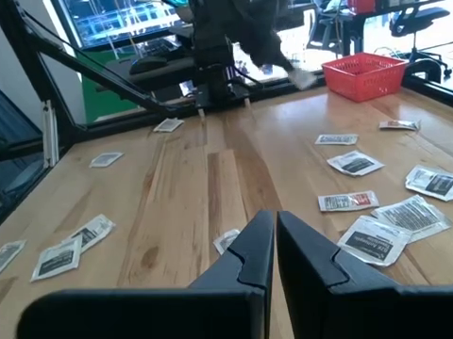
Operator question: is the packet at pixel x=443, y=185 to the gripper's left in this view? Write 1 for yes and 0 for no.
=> 0
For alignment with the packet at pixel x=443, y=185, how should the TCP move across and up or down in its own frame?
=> 20.2 centimetres to the right; 7.7 centimetres down
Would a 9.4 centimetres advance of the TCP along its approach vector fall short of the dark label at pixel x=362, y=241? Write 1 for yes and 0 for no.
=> 1
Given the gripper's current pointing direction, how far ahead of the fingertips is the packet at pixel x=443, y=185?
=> 21.2 centimetres
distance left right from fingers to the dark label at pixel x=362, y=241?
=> 9.5 centimetres to the right
